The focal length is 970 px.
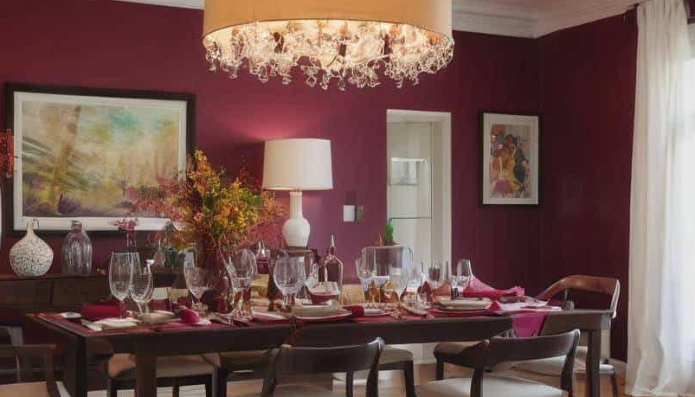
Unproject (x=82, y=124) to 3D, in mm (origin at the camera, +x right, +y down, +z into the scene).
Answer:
(-1704, -473, 6309)

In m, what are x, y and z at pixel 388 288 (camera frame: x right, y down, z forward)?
(0.18, 0.41, 4.35)

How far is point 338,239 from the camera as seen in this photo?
7138 mm

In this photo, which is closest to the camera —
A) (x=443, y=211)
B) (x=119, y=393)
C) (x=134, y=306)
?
(x=134, y=306)

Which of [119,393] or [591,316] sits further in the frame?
[119,393]

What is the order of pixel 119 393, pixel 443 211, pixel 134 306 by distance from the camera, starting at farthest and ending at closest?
pixel 443 211 > pixel 119 393 > pixel 134 306

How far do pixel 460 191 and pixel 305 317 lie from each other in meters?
4.09

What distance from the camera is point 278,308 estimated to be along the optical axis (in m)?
4.05

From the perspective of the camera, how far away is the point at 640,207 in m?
6.66

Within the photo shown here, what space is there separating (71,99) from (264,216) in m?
1.44

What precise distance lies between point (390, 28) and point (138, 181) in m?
2.71

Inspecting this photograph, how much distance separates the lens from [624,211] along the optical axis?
23.1 ft

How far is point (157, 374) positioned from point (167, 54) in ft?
9.27

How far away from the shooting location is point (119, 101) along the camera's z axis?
21.1 feet

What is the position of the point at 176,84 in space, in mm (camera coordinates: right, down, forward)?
(-1161, -774, 6630)

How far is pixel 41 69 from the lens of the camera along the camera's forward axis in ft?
20.5

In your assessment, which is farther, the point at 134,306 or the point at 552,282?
the point at 552,282

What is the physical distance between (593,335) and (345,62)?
1717 millimetres

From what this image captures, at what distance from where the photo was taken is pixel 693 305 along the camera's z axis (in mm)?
6402

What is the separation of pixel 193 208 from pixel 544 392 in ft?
5.35

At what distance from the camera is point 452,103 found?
25.1 ft

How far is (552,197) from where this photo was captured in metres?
7.82

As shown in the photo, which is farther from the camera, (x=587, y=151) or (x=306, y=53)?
(x=587, y=151)
